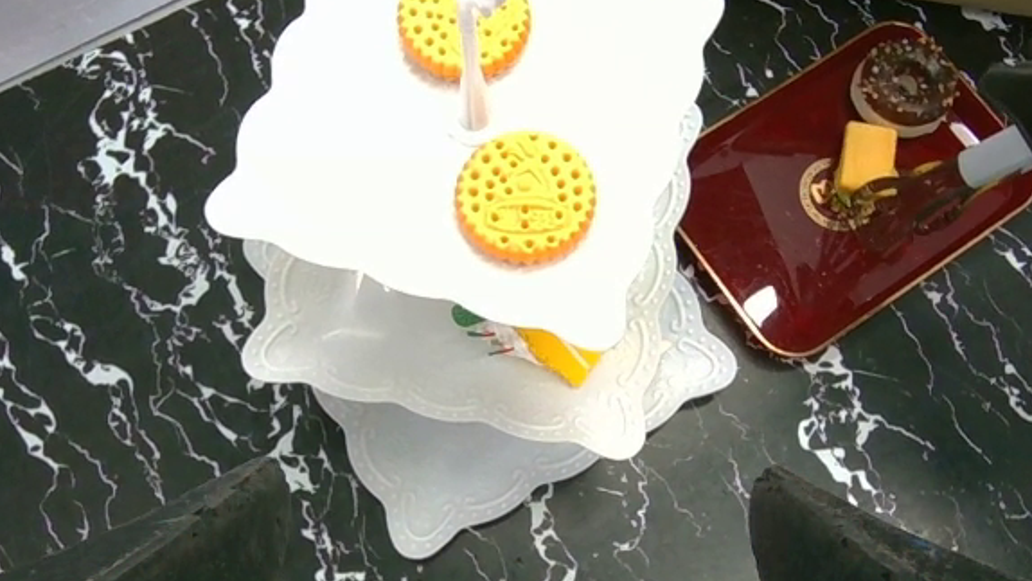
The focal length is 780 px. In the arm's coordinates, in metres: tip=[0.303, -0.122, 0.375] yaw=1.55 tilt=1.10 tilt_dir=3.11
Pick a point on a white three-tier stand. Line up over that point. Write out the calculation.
White three-tier stand: at (407, 358)
Spot straight below the gripper: (504, 530)
Offset right in the image ~ -0.049 m
Offset up in the image ~ 0.075 m
Image right, in the arm's axes = (cos(yaw), sin(yaw)) = (cos(1.55), sin(1.55)) = (0.021, 1.000)
Image up, in the arm's axes = (-sin(yaw), cos(yaw)) = (-1.000, 0.021)
Move = offset right * image right + offset up * image up = -0.049 * (0.021, 1.000) + 0.075 * (-1.000, 0.021) = (-0.076, -0.047) m
Goal = tip + move = (0.303, -0.122) + (-0.076, -0.047) = (0.227, -0.169) m
Length of the move = sqrt((-0.076)**2 + (-0.047)**2) = 0.089 m
Lined up before moving (within 0.02 m)? 0.089 >= 0.02, so no
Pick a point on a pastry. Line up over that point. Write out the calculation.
Pastry: at (524, 200)
Spot straight below the gripper: (504, 530)
Offset right in the image ~ 0.004 m
Offset up in the image ~ 0.101 m
Image right, in the arm's axes = (cos(yaw), sin(yaw)) = (cos(1.55), sin(1.55)) = (0.021, 1.000)
Image up, in the arm's axes = (-sin(yaw), cos(yaw)) = (-1.000, 0.021)
Move = offset right * image right + offset up * image up = 0.004 * (0.021, 1.000) + 0.101 * (-1.000, 0.021) = (-0.101, 0.006) m
Goal = tip + move = (0.303, -0.122) + (-0.101, 0.006) = (0.202, -0.116) m
Length of the move = sqrt((-0.101)**2 + 0.006**2) = 0.101 m
Lined up before moving (within 0.02 m)? 0.101 >= 0.02, so no
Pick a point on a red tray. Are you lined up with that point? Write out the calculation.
Red tray: at (804, 281)
Spot straight below the gripper: (504, 530)
Offset right in the image ~ 0.204 m
Offset up in the image ~ 0.168 m
Image right, in the arm's axes = (cos(yaw), sin(yaw)) = (cos(1.55), sin(1.55)) = (0.021, 1.000)
Image up, in the arm's axes = (-sin(yaw), cos(yaw)) = (-1.000, 0.021)
Move = offset right * image right + offset up * image up = 0.204 * (0.021, 1.000) + 0.168 * (-1.000, 0.021) = (-0.164, 0.208) m
Goal = tip + move = (0.303, -0.122) + (-0.164, 0.208) = (0.139, 0.086) m
Length of the move = sqrt((-0.164)**2 + 0.208**2) = 0.265 m
Lined up (within 0.02 m)? 0.265 >= 0.02, so no
